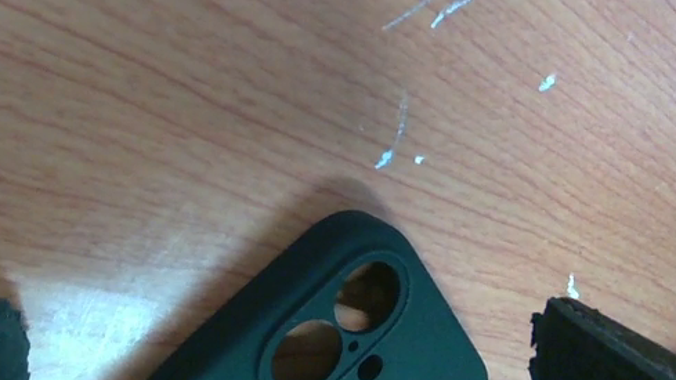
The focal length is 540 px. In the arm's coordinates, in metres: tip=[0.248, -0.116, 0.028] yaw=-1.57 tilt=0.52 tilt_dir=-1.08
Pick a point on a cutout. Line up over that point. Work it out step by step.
Cutout: at (307, 354)
Where the gripper would land: (244, 294)
Gap right in the image ≈ 0.014 m
Gap up in the image ≈ -0.017 m
Image right, in the arm's axes = (cos(yaw), sin(yaw)) = (cos(-1.57), sin(-1.57)) = (0.001, -1.000)
Image up, in the arm's axes = (-sin(yaw), cos(yaw)) = (1.000, 0.001)
Move = gap right * image right + gap up * image up = 0.014 * (0.001, -1.000) + (-0.017) * (1.000, 0.001) = (-0.017, -0.014) m
Goal = tip + move = (0.248, -0.116) + (-0.017, -0.014) = (0.231, -0.130) m
Distance to move = sqrt((-0.017)^2 + (-0.014)^2) = 0.022 m
Lined up to begin with (within 0.02 m)? 0.022 >= 0.02, so no
